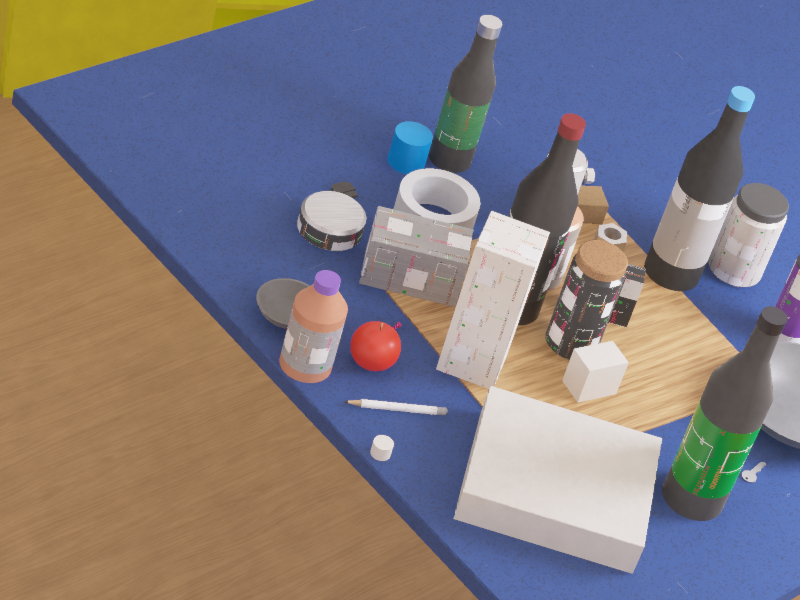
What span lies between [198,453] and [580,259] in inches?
50.99

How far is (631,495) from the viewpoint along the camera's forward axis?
260.2cm

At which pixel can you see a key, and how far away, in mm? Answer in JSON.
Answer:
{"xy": [751, 474], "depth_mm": 2737}

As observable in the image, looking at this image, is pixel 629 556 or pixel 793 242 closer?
pixel 629 556

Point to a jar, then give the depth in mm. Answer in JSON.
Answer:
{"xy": [587, 297], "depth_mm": 2742}

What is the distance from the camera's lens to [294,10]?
3244 millimetres

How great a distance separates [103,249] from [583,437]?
67.81 inches

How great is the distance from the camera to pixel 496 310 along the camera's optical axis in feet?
8.752

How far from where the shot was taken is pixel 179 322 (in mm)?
4080

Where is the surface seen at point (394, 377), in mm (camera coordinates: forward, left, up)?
(2730, 7, -94)

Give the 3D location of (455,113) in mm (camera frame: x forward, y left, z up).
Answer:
(2986, -73, 247)

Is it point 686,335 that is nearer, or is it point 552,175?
point 552,175

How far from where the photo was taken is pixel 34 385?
3.887 m

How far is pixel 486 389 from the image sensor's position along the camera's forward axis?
108.11 inches

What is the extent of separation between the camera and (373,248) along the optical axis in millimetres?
2796

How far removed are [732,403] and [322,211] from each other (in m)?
0.622

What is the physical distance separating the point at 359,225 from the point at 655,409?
44.1 cm

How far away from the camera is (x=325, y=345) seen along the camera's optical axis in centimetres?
265.3
